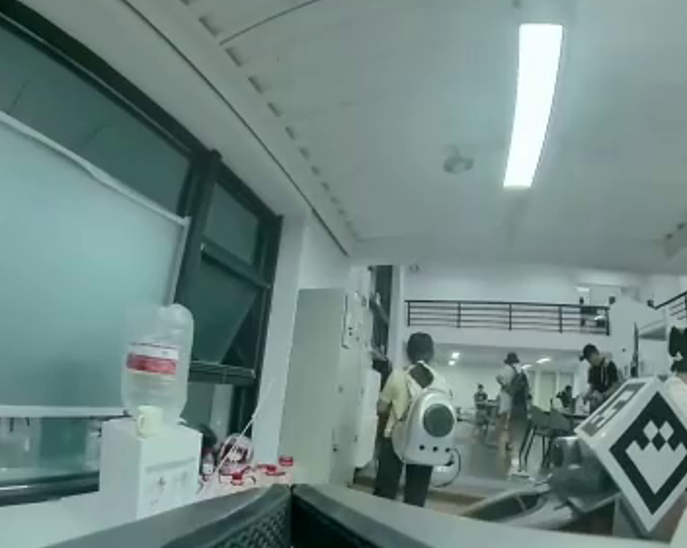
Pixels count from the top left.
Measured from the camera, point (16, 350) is 28.2 inches away.
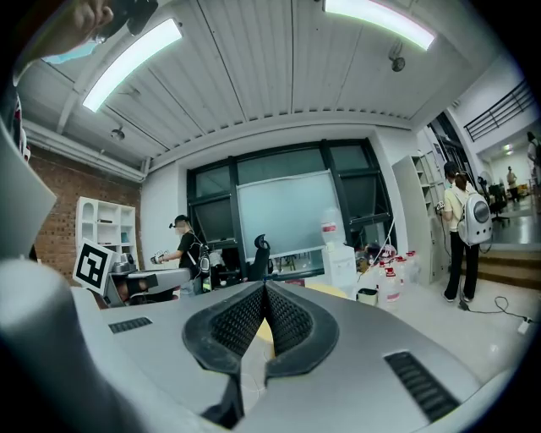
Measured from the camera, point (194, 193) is 88.2 inches away.
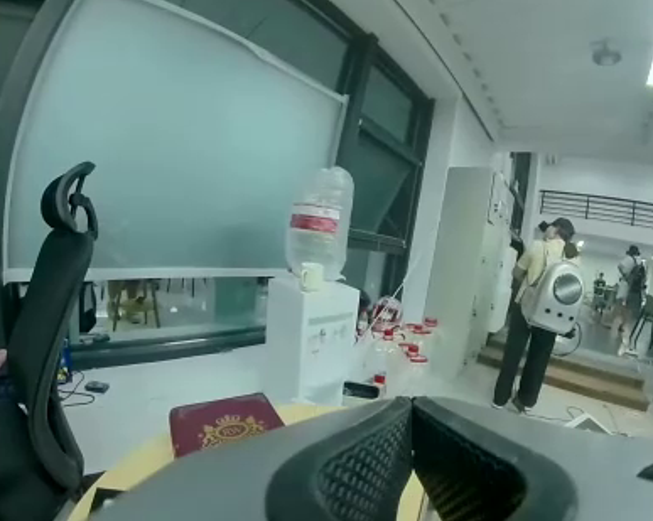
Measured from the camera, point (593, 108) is 55.7 inches away.
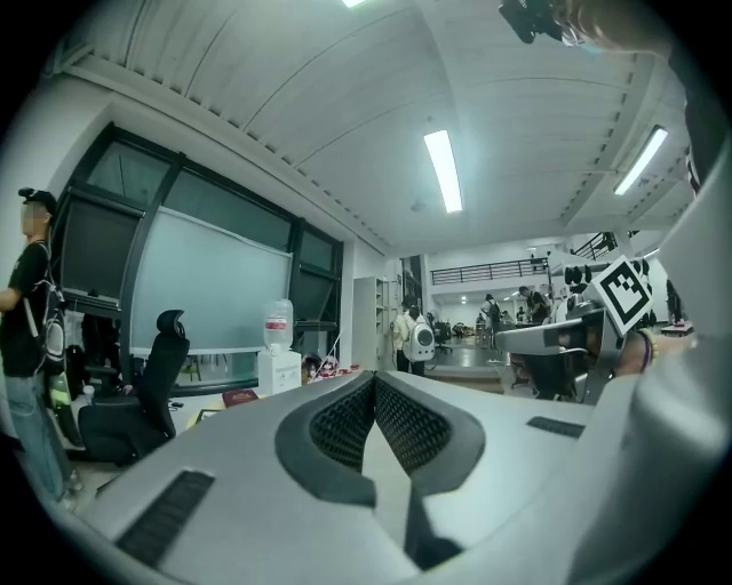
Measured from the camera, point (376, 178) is 75.1 inches away.
